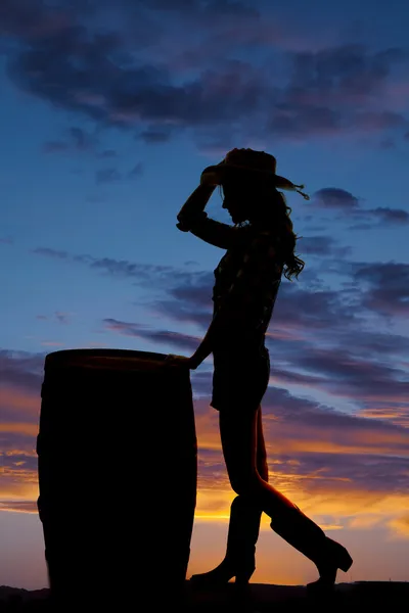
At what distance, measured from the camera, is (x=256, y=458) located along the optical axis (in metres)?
6.16

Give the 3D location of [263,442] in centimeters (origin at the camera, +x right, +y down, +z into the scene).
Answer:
(41, 94, 637)

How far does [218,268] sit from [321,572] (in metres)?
2.16

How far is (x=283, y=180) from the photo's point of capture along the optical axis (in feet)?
20.6

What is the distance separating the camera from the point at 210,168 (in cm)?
620

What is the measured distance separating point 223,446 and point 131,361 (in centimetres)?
84

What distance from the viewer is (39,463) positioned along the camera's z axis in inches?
227

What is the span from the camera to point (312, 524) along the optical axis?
20.1 feet

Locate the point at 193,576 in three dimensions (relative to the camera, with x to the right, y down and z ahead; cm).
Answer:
(-7, 183, 621)

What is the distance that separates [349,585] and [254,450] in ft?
4.59

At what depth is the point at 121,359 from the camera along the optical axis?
19.2 feet

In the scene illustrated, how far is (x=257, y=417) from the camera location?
6.19 metres

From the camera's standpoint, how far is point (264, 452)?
20.9 ft

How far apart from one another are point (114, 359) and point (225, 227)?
4.04 ft

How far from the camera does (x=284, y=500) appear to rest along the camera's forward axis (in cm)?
613

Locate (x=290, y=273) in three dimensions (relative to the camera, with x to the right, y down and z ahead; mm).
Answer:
(591, -227, 6301)
